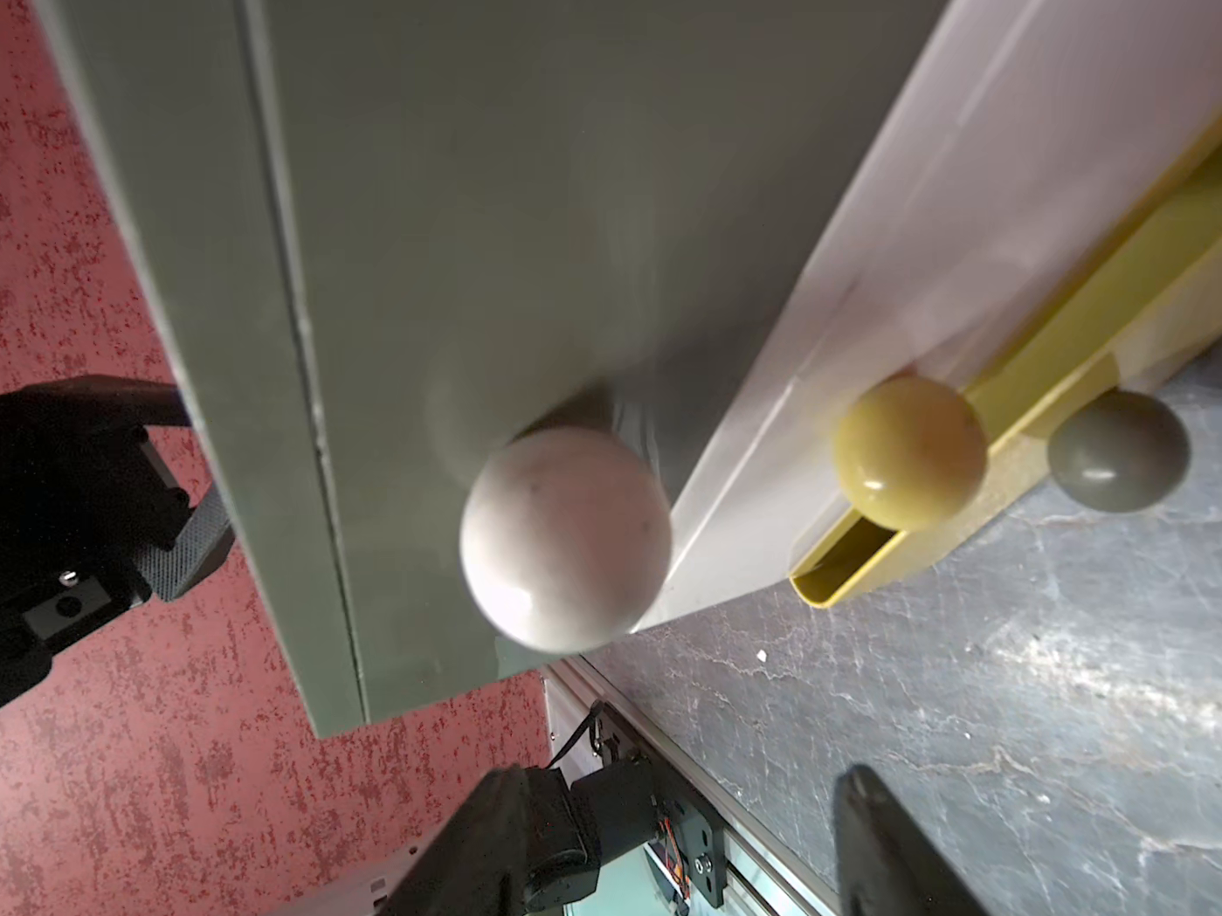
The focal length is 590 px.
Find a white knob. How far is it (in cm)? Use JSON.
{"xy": [563, 538], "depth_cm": 7.1}
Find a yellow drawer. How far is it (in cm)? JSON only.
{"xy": [1049, 392], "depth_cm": 13.0}
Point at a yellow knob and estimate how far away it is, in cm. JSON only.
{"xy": [909, 451], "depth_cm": 11.1}
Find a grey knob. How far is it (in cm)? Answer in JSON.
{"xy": [1118, 451], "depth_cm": 13.9}
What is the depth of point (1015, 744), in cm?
22.2
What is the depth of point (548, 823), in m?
0.435
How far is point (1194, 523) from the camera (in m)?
0.166
